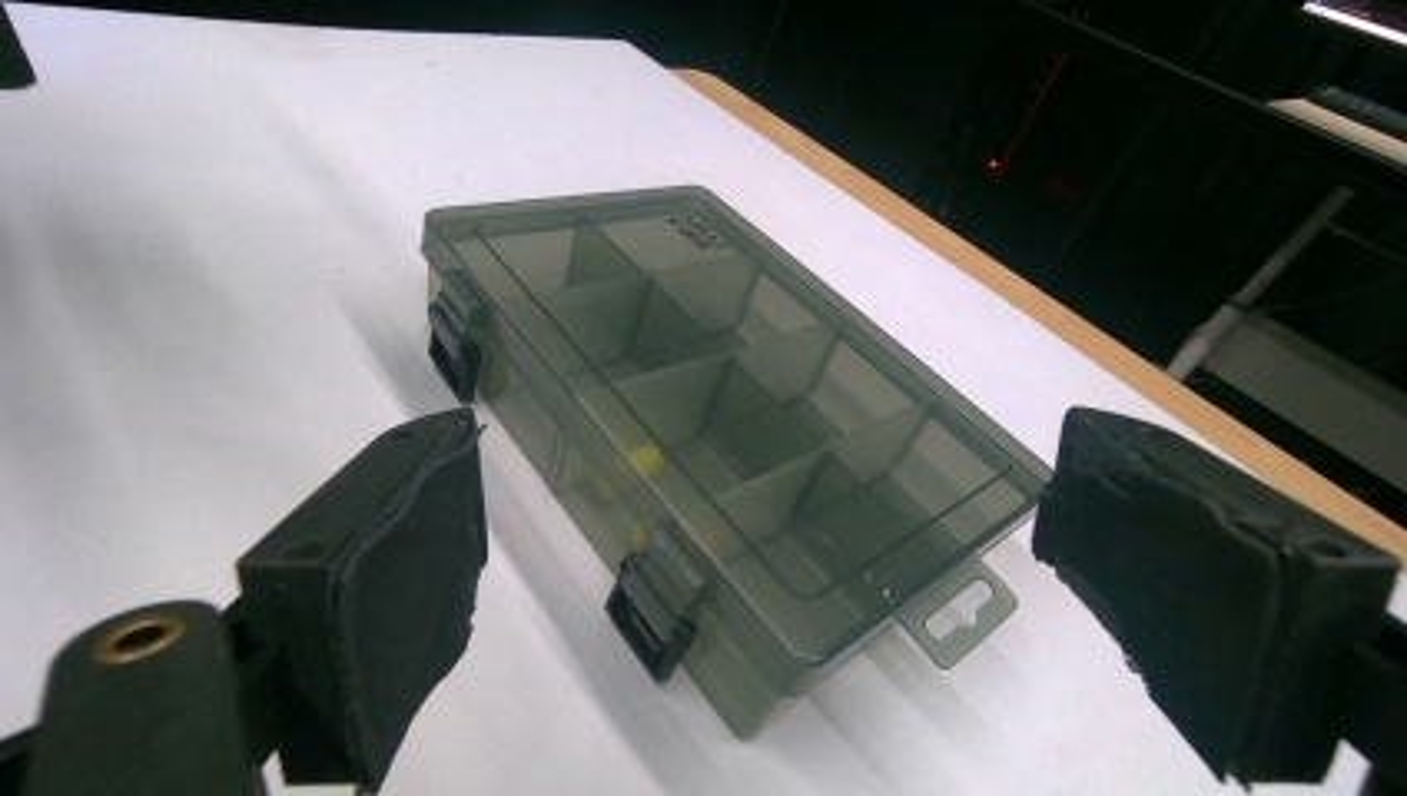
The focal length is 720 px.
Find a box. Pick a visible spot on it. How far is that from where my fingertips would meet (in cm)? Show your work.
Where the fingertips would meet: pixel (758, 453), depth ≈ 11.2 cm
Box: pixel (788, 489), depth ≈ 22.1 cm
Forward = object depth − fingertip depth = 22.1 − 11.2 = 10.9 cm
Right of the fingertips ≈ 1.8 cm
Down from the fingertips ≈ 1.9 cm
Distance = √(forward² + right² + down²) = √(10.9² + 1.8² + 1.9²) = 11.2 cm
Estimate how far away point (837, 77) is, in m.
1.448
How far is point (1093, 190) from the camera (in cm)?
139.2
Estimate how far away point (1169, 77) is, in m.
0.932
